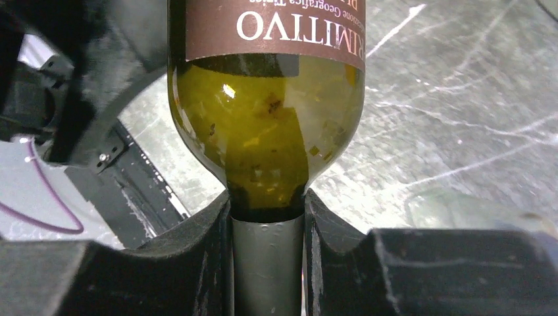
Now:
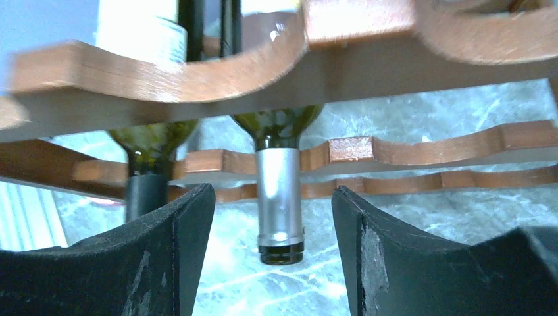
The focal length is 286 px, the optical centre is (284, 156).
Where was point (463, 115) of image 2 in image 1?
out of view
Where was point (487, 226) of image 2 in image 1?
out of view
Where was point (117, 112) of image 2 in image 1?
out of view
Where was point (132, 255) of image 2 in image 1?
on the gripper
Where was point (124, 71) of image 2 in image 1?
out of view
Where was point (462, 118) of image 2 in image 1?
out of view
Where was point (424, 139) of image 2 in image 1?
out of view
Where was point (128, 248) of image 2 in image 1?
on the gripper
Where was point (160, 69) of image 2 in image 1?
out of view
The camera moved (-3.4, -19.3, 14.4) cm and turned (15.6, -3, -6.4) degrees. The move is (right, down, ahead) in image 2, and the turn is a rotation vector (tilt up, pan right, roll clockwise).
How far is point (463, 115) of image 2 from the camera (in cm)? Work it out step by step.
Match in image 1: out of view, so can't triangulate
Depth ≈ 31.2 cm
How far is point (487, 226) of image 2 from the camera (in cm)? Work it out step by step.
Match in image 1: out of view, so can't triangulate
Depth ≈ 27.7 cm
